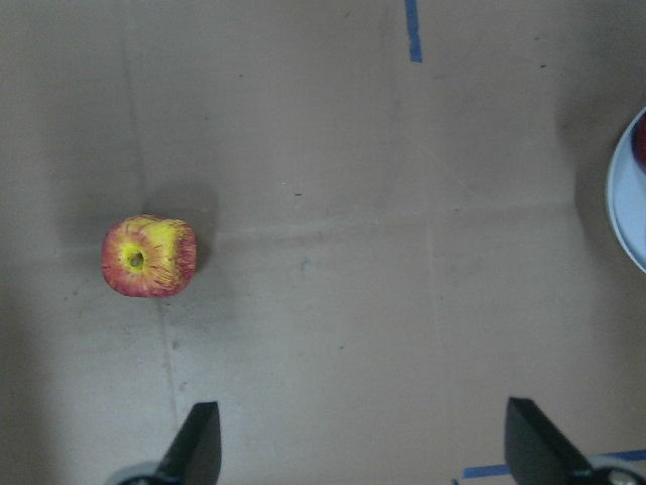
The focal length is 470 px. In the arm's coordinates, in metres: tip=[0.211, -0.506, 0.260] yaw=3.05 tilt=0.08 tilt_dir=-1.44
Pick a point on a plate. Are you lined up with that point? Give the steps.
Plate: at (627, 177)
Spot straight below the gripper: (345, 303)
Offset right in the image ≈ 0.245 m
Offset up in the image ≈ 0.108 m
Image right, in the arm's axes = (cos(yaw), sin(yaw)) = (cos(3.05), sin(3.05)) = (-0.996, 0.091)
Image up, in the arm's axes = (-sin(yaw), cos(yaw)) = (-0.091, -0.996)
Move = offset right × image right + offset up × image up = 0.245 × (-0.996, 0.091) + 0.108 × (-0.091, -0.996) = (-0.254, -0.085) m
New position = tip + move = (0.211, -0.506) + (-0.254, -0.085) = (-0.043, -0.591) m
Length of the move = √((-0.254)² + (-0.085)²) = 0.268 m
Lined up (within 0.02 m)? 0.268 ≥ 0.02, so no
